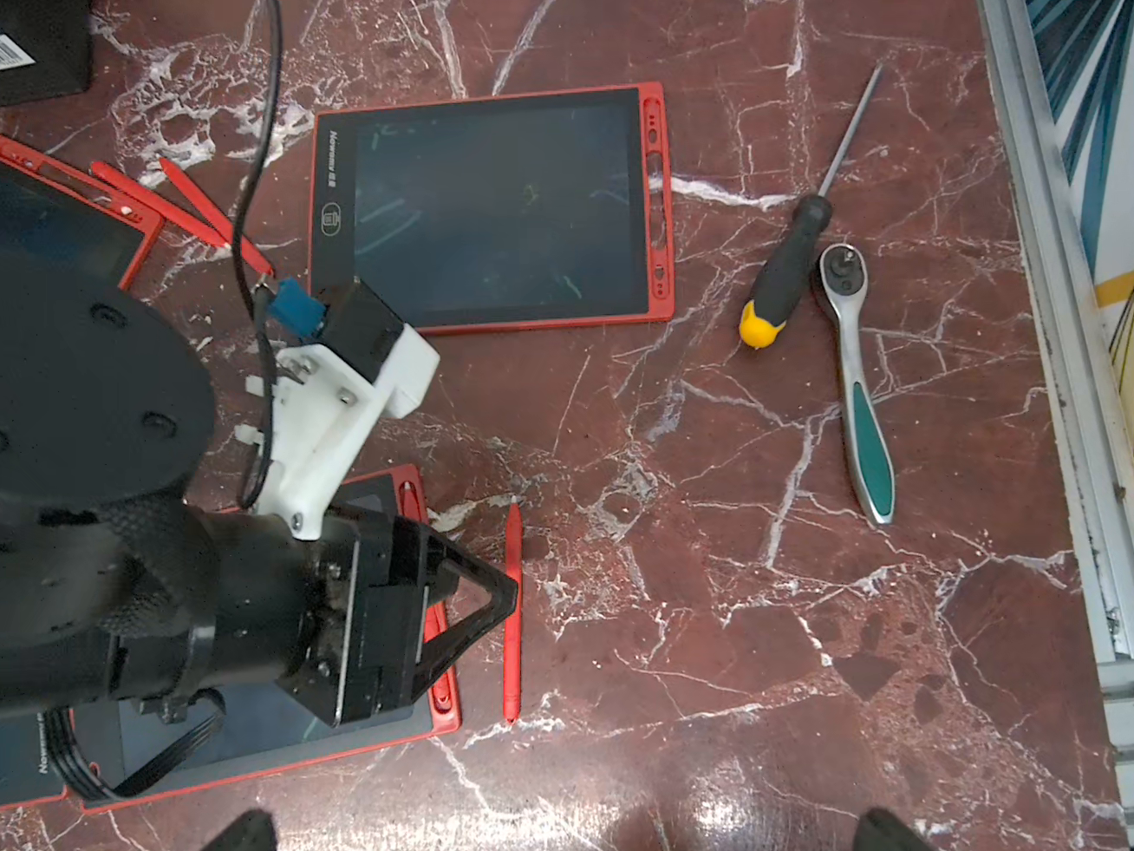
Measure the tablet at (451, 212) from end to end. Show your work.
True span ≈ 22.4 cm
Edge pixels: (311, 220), (669, 201)
Apparent span = √((669 − 311)² + (220 − 201)²) = 359 px
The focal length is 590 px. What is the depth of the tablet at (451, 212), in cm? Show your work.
Distance = focal length × true span / apparent span = 590 × 22.4 / 359 = 36.8 cm
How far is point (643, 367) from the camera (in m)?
0.35
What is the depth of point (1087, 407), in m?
0.36
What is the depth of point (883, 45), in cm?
35.9
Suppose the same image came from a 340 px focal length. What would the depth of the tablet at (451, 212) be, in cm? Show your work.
Distance = focal length × true span / apparent span = 340 × 22.4 / 359 = 21.2 cm
